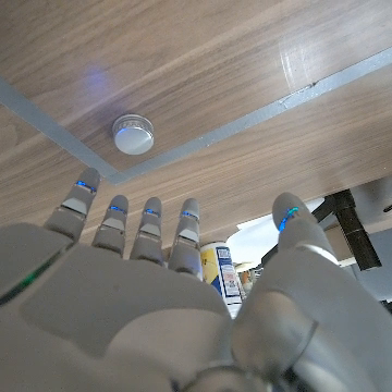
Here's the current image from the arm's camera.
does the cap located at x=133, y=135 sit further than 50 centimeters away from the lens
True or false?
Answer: False
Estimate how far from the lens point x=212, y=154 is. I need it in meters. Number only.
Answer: 0.291
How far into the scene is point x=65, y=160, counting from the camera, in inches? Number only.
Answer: 10.2
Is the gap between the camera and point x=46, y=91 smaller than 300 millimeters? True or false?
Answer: True
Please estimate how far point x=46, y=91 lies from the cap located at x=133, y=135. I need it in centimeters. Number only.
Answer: 7.3
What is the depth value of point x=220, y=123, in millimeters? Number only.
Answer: 252
